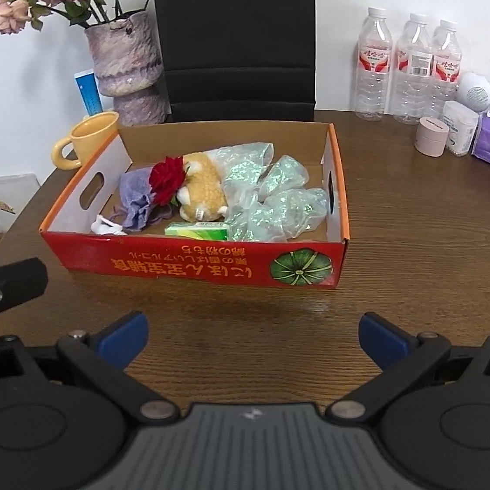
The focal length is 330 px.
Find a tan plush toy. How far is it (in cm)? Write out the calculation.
Pixel: (202, 199)
Edge pixels: (177, 192), (220, 183)
Apparent size = √((220 − 177)² + (192 − 183)²) = 44 px
True size ≈ 5.2 cm
Depth = focal length × true size / apparent size = 330 × 5.2 / 44 = 39.0 cm
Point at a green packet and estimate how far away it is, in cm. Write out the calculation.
Pixel: (221, 231)
Edge pixels: (164, 231), (229, 231)
Apparent size = 229 − 164 = 65 px
True size ≈ 6.8 cm
Depth = focal length × true size / apparent size = 330 × 6.8 / 65 = 34.5 cm
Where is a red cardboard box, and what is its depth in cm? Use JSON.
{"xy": [311, 260], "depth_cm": 28.6}
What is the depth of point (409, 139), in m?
0.527
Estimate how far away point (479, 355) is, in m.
0.069
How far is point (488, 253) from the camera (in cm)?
33.5
